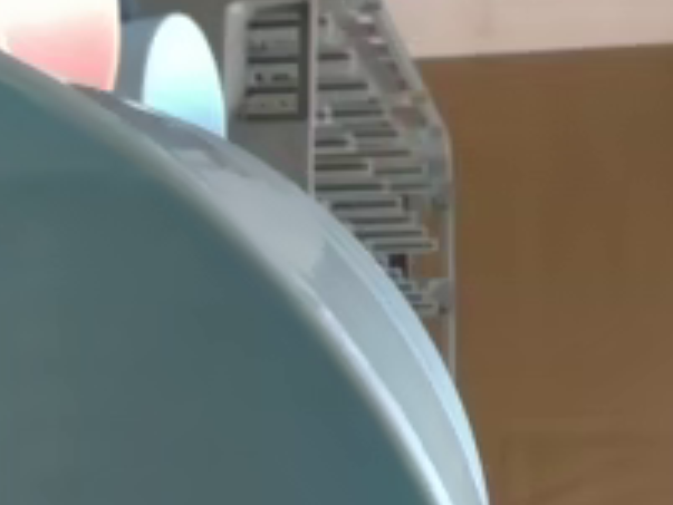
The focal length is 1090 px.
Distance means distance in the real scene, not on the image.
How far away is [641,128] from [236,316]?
106.7cm

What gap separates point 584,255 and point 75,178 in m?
1.03

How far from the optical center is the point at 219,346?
12.8 cm

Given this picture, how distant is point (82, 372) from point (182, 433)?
1.4 centimetres

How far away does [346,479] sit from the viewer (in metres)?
0.13

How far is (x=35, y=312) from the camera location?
134 millimetres

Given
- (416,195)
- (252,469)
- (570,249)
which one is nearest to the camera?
(252,469)

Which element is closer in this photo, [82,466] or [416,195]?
[82,466]

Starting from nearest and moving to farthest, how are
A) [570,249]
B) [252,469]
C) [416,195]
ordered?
[252,469]
[416,195]
[570,249]

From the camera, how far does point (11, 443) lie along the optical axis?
0.14 metres

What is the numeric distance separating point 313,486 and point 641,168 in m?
1.05

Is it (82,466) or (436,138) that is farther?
(436,138)

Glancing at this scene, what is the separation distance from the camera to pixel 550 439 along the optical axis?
1.08 meters

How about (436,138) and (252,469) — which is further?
(436,138)

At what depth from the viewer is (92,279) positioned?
13.1 cm

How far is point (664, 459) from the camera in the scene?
1.05 metres

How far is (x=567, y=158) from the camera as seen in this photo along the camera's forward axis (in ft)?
3.75

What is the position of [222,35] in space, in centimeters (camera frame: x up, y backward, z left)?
(10.7, -55.1, 5.4)

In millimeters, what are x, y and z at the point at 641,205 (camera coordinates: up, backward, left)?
(49, -1111, -320)

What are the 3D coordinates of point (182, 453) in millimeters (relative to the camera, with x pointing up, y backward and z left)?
(-24, -134, 18)

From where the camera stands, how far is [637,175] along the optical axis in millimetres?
1119

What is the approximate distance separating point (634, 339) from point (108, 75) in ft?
2.76
